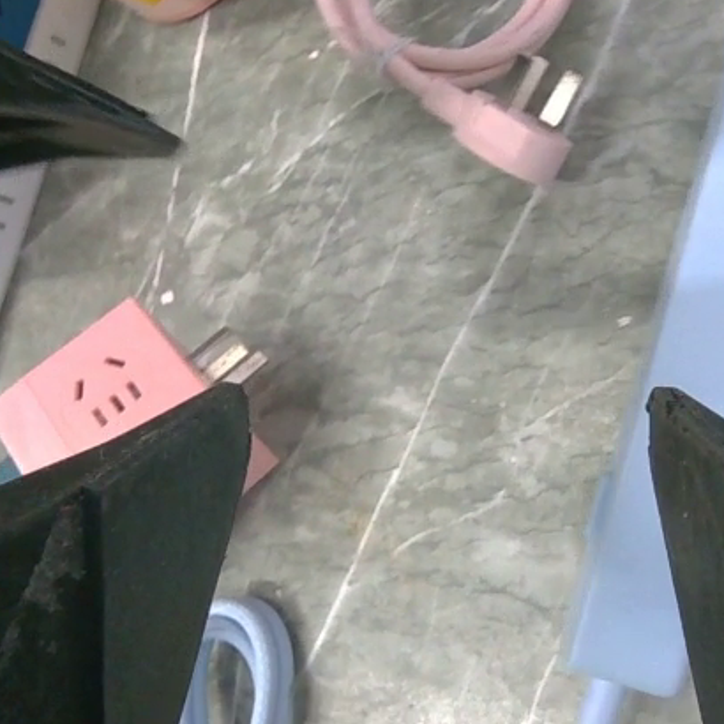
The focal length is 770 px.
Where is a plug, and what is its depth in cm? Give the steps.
Pixel: (509, 133)
Edges: (474, 91), (562, 133)
Size in pixels = √((562 − 474)² + (133 − 91)²) = 98 px
Real size ≈ 3.0 cm
Depth = focal length × real size ÷ size in pixels = 770 × 3.0 ÷ 98 = 23.6 cm
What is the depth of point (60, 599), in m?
0.08
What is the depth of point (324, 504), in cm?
27.4
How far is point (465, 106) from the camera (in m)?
0.24
